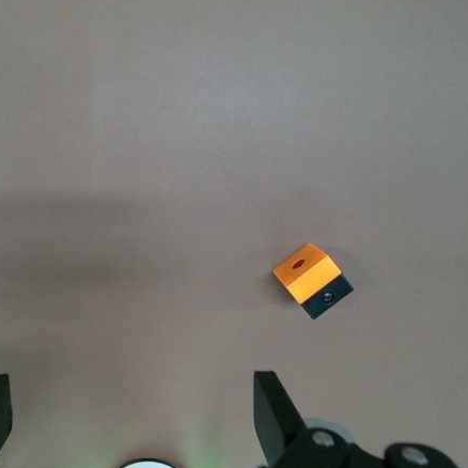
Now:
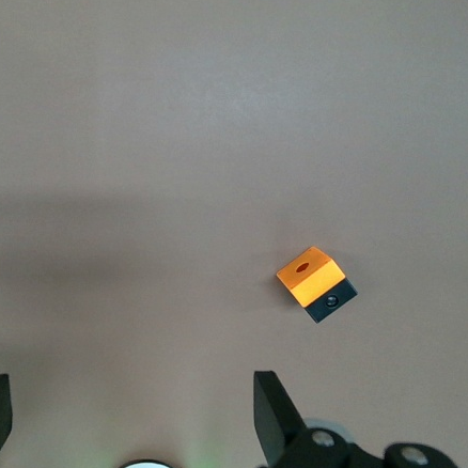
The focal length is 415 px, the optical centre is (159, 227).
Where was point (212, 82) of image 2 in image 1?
[204, 81]
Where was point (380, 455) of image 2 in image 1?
on the gripper
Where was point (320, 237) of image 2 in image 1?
[315, 234]
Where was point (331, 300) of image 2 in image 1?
[327, 296]
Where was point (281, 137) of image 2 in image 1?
[275, 134]
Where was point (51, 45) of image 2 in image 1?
[44, 46]
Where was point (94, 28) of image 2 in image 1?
[86, 29]
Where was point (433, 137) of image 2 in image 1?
[427, 131]
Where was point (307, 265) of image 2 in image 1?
[303, 262]
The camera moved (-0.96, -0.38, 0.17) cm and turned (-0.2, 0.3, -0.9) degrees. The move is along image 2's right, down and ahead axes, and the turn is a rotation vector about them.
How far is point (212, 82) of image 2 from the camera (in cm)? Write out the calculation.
Match in image 1: (204, 81)
Lens distortion: small
Without the rotation = (204, 81) rotated by (0.2, -0.3, 0.9) degrees = (204, 80)
Shift in x = 204 - 212 = -8 px, too small to triangulate
Depth ≈ 58.0 cm
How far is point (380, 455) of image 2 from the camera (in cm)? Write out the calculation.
Match in image 1: it moves with the camera, so can't triangulate
Depth ≈ 67.8 cm
